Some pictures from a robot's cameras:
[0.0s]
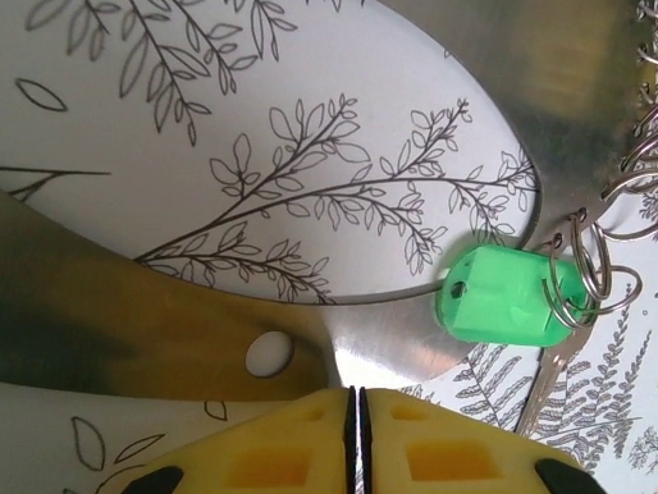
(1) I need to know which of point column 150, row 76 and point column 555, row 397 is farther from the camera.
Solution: point column 555, row 397
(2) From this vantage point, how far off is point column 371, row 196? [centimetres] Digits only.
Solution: 9
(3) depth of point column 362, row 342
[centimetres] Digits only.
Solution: 10
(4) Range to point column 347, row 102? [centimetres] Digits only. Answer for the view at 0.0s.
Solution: 8
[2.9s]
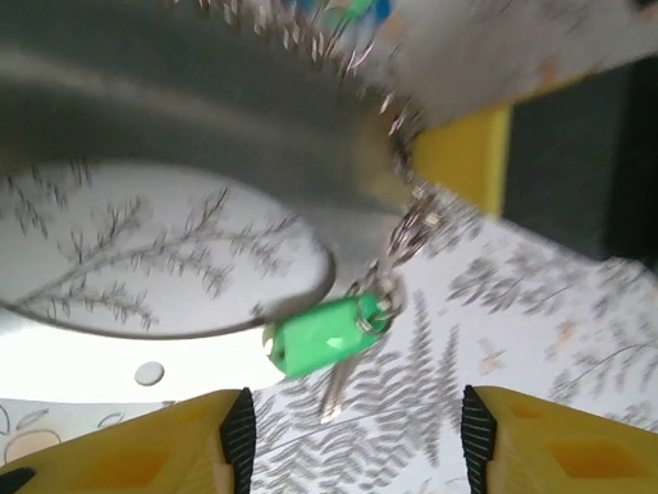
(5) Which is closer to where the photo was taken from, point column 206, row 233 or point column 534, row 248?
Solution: point column 206, row 233
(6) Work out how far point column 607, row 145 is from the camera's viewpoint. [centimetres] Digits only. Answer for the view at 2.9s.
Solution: 14
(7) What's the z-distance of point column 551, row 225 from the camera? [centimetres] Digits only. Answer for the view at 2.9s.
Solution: 15
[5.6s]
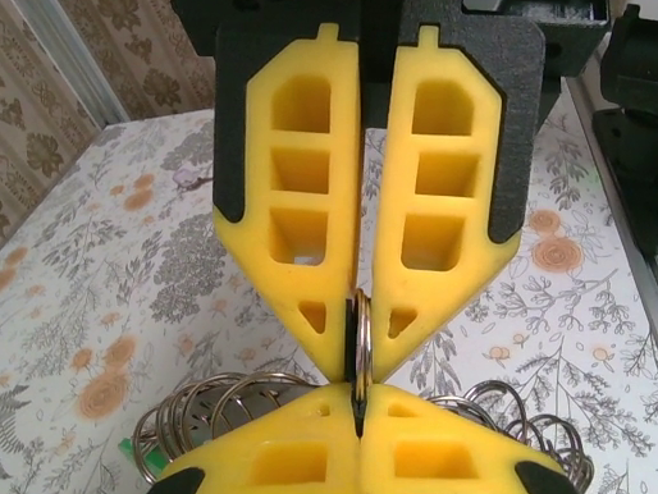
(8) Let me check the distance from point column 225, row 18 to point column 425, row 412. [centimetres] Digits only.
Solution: 10
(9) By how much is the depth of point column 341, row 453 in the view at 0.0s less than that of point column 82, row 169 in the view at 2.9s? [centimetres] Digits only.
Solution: 7
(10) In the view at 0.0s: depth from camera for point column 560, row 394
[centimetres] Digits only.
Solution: 14
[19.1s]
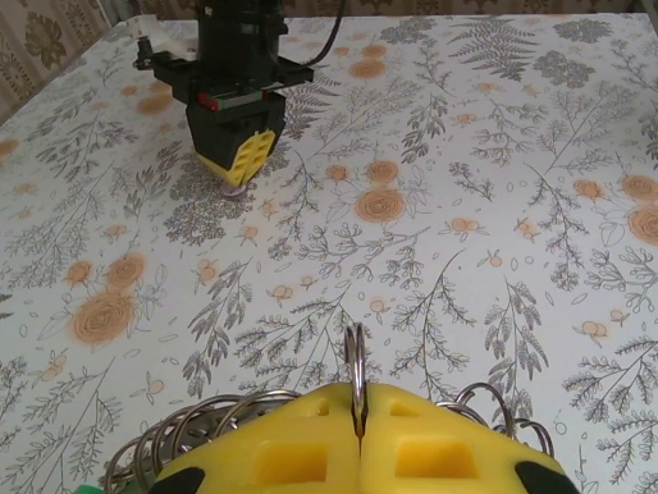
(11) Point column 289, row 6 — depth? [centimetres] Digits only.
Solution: 71
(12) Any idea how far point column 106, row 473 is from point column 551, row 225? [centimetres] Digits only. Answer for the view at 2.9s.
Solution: 13
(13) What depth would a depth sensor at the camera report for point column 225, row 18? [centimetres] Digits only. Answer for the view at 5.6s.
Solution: 11
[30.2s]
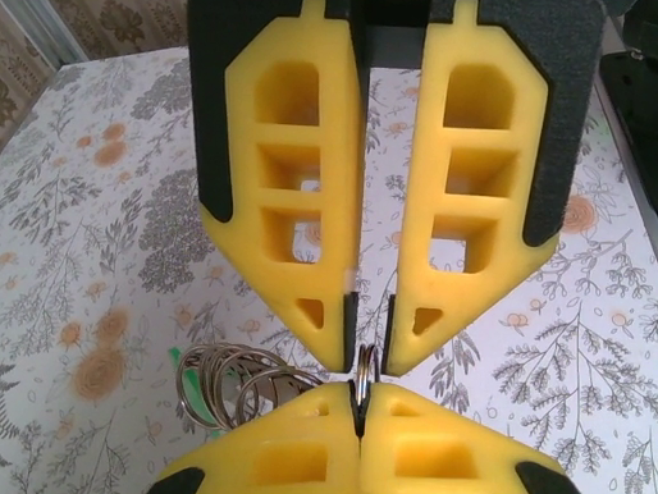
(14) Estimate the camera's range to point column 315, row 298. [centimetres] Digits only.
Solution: 9
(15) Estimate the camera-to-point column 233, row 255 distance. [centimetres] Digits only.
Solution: 9
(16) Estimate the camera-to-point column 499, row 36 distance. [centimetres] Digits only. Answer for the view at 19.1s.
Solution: 55
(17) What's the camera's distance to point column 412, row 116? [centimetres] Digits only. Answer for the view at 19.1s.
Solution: 47
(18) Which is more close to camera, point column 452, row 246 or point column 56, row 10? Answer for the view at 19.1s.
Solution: point column 452, row 246
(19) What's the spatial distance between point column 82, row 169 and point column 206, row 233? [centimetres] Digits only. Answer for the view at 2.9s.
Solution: 4
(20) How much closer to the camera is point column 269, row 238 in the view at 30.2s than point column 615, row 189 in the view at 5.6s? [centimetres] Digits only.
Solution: 35
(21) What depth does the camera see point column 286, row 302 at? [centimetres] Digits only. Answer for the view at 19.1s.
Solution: 35
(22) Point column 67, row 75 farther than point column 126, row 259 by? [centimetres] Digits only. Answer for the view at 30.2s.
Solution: 25
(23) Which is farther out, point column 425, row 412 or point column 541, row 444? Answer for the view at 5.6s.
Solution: point column 541, row 444
